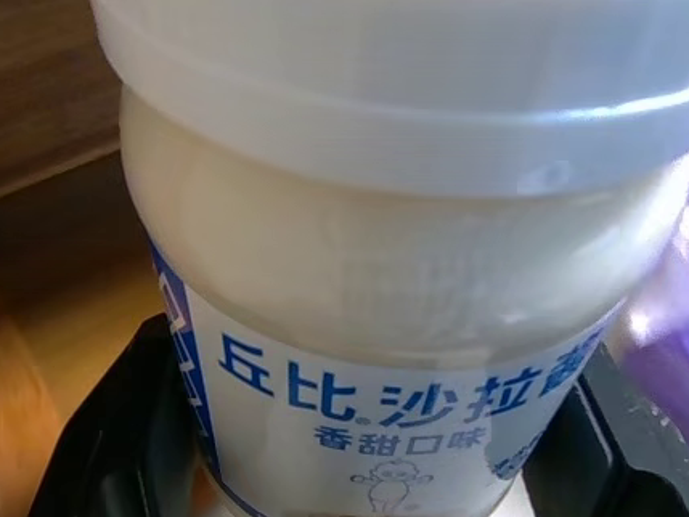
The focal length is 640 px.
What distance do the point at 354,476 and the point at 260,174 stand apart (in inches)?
1.43

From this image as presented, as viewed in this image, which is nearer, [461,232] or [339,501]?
[461,232]

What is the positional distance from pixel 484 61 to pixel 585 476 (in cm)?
5.2

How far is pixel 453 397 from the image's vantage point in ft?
0.197

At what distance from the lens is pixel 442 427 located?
6.3cm

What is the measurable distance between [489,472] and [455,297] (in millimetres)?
31

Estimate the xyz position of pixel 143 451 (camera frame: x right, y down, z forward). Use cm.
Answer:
(-2.3, 2.2, 6.9)

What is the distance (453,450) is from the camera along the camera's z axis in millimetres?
67

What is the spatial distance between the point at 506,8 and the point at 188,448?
68 millimetres

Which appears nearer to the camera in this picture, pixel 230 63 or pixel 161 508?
pixel 230 63

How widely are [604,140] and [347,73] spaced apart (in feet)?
0.067

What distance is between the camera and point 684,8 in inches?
1.77

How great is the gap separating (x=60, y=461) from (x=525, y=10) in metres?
0.063

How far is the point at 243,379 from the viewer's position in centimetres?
6.2

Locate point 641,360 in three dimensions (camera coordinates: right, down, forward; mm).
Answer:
(70, 24, 151)

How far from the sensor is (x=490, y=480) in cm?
7.6

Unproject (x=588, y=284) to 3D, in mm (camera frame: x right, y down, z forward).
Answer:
(21, 2, 57)

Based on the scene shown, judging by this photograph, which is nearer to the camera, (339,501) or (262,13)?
(262,13)

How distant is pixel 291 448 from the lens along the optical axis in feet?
0.220

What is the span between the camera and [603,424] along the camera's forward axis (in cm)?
7.3

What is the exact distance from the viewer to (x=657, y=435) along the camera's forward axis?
0.071 meters
